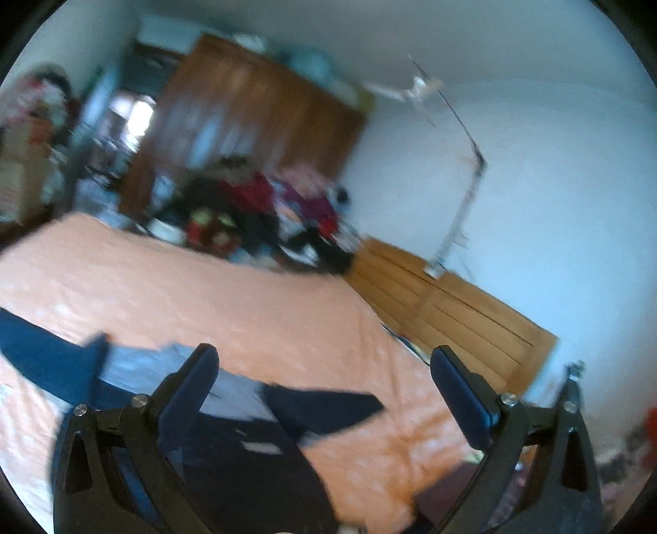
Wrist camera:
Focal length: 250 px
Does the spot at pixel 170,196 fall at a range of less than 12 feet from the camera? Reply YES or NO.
YES
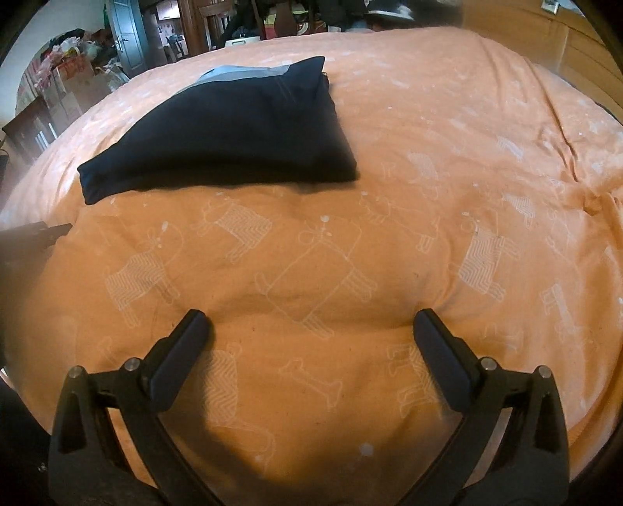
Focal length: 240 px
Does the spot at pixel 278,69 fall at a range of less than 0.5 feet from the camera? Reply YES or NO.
NO
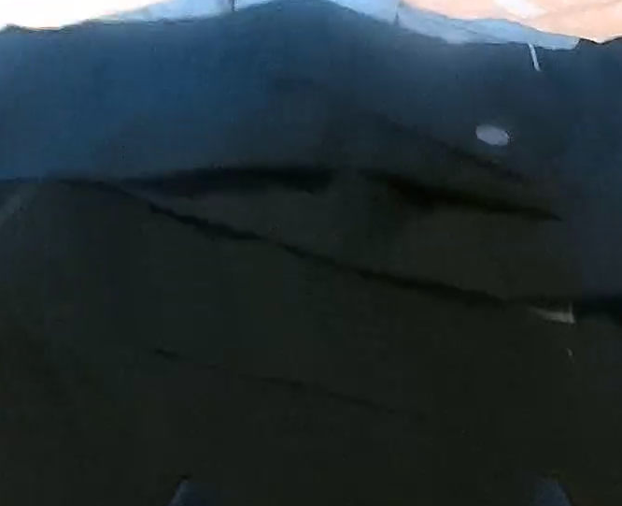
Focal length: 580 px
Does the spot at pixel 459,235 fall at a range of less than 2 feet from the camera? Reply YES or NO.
YES
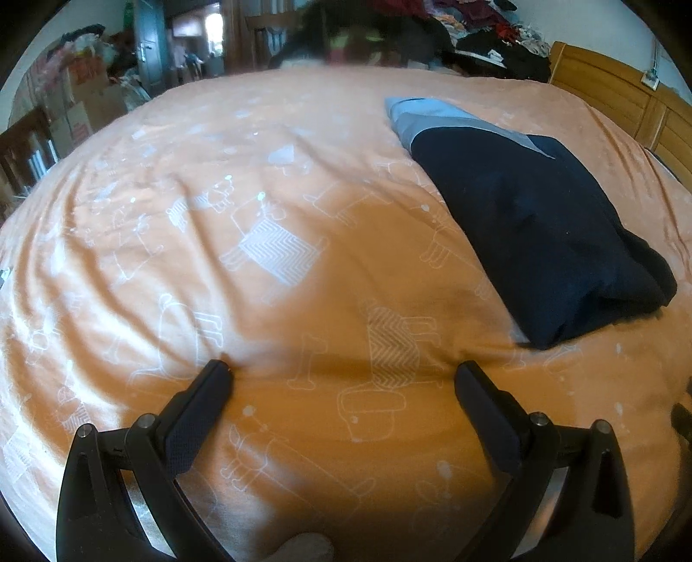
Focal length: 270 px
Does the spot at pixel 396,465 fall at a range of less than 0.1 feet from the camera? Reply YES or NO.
NO
